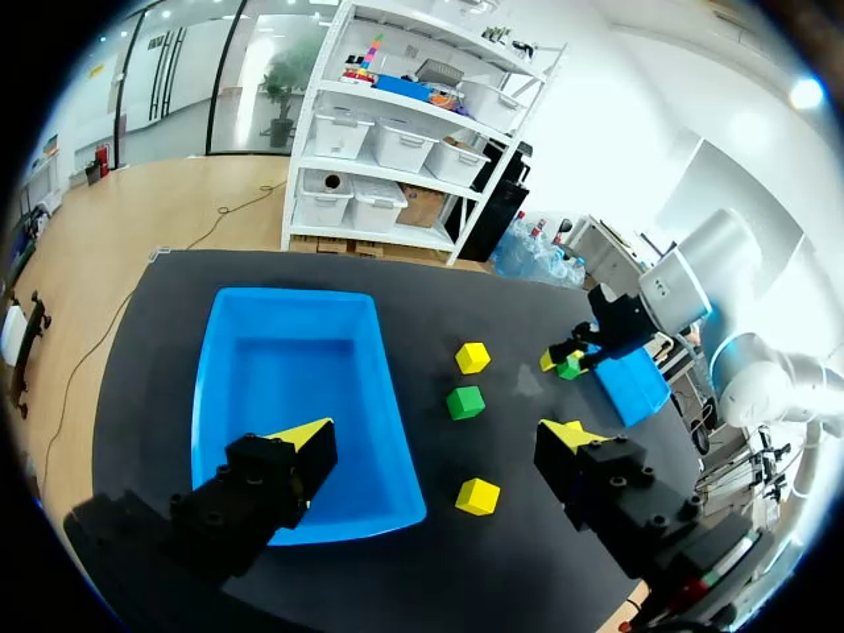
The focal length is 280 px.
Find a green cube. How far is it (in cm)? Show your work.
Pixel: (464, 401)
Edge pixels: (448, 408), (482, 396)
Apparent size = √((482 − 448)² + (408 − 396)²) = 36 px
True size ≈ 4.1 cm
Distance from the camera = focal length × true size / apparent size = 280 × 4.1 / 36 = 31.9 cm
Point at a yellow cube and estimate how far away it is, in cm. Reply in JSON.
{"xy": [479, 495], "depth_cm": 23.1}
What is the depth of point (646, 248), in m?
2.424
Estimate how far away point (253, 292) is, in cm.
23.4
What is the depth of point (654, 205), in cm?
243.7
